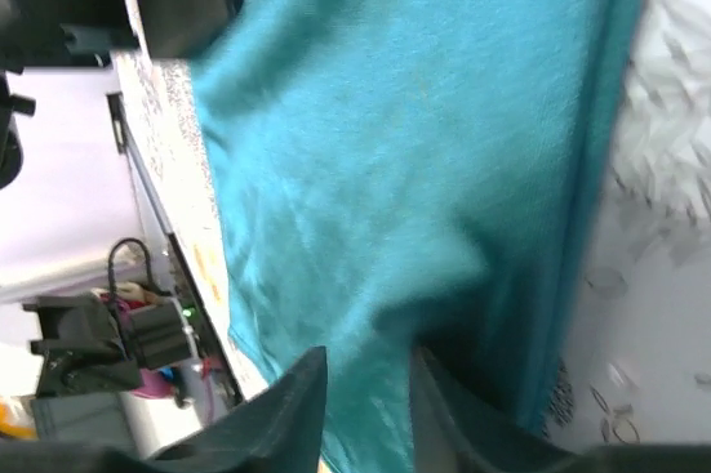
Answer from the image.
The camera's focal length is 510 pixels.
In the pointing direction, the distance still to close between the jaws and the cloth at <404, 128> is 3 cm.
To be in line with the cloth at <404, 128>, the fingertips should slide 1 cm right.
